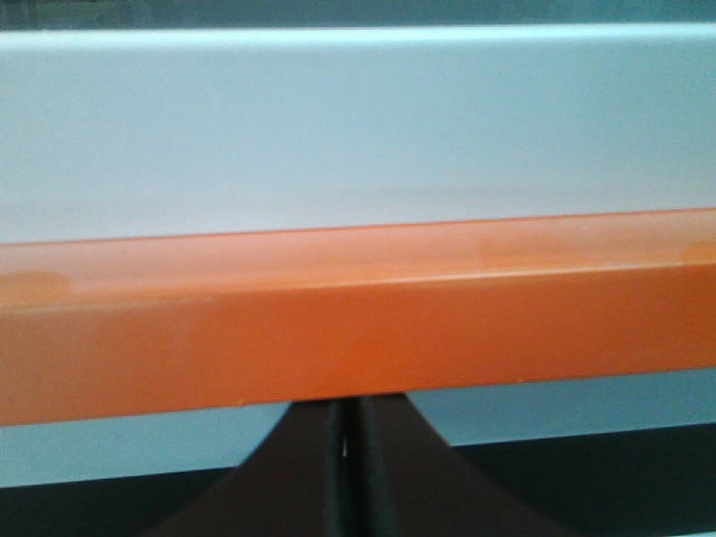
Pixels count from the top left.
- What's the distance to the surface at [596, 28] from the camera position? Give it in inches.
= 4.2
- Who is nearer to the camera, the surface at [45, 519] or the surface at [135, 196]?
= surface at [135, 196]
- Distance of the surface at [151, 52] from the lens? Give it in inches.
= 3.9
